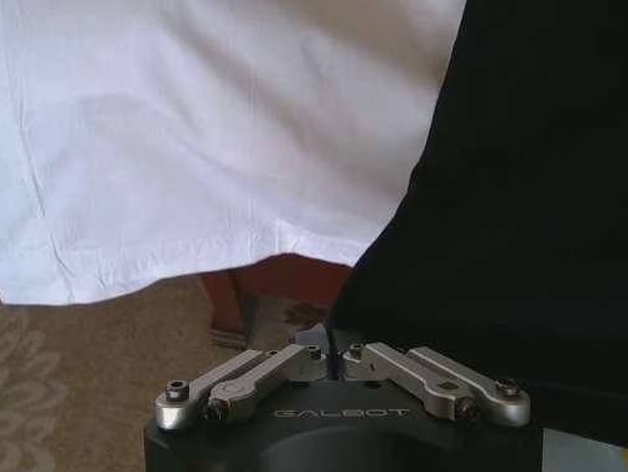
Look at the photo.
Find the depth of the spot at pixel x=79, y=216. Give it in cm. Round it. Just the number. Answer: 29
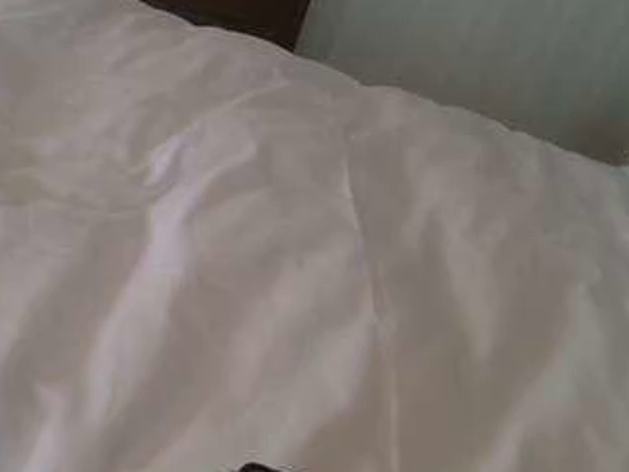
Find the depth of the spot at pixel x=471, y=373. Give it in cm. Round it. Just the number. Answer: 59
